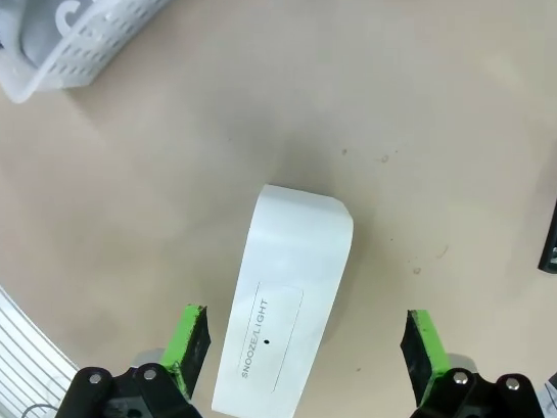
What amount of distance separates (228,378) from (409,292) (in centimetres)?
12.8

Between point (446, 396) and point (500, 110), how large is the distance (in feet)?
0.624

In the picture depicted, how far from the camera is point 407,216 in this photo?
0.221m

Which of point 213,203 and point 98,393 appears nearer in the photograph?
point 98,393

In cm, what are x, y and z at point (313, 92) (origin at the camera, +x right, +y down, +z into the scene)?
(2.0, -6.7, 20.8)

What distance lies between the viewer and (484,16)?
19.0 cm

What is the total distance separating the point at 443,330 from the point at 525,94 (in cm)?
17.1

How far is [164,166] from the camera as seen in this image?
8.73 inches

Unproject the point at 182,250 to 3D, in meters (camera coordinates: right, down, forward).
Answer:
(-0.062, 0.027, 0.234)

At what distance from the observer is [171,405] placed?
8.2 cm

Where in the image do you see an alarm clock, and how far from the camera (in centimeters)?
(293, 287), 16.2 centimeters

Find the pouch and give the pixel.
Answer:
(58,1)

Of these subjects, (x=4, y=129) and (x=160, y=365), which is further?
(x=4, y=129)

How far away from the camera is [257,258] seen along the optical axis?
0.160m

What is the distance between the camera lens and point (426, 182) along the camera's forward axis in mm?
215

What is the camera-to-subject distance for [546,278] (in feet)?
0.739

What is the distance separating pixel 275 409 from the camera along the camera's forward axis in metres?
0.180

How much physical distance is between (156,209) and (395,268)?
6.15 inches

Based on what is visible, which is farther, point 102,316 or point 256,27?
point 102,316
